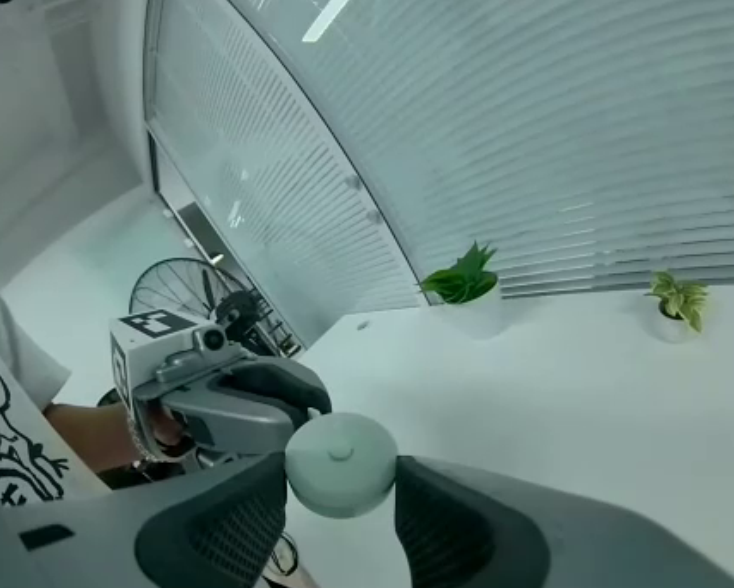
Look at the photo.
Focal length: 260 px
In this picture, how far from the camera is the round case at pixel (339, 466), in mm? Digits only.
96
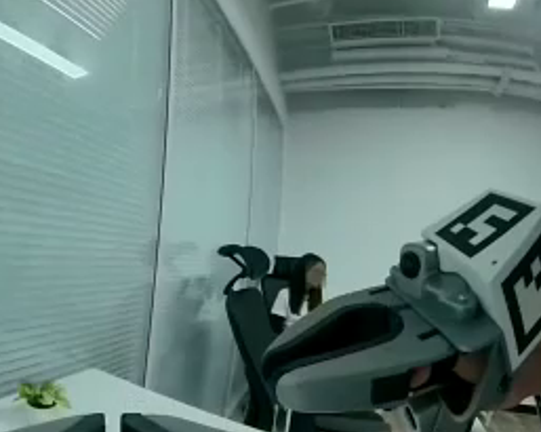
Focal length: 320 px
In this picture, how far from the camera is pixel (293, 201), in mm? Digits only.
3116
